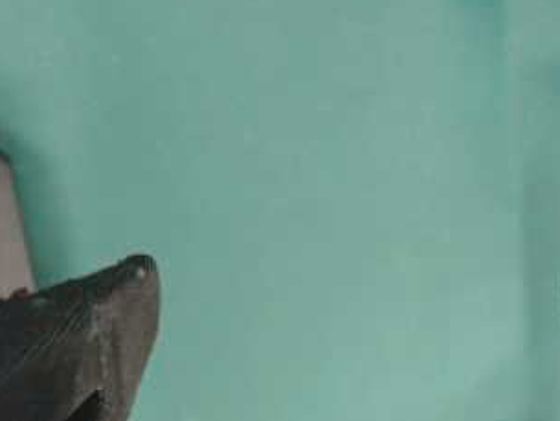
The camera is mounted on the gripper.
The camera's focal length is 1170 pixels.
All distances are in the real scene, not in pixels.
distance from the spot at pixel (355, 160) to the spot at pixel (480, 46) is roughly 61 millimetres
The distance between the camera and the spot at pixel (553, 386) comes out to 465 millimetres.
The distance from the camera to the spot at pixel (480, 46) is 416 millimetres.
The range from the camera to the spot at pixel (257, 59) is 409 millimetres.
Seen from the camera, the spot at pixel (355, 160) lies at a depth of 425 millimetres.
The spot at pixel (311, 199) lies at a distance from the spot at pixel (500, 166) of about 72 millimetres.
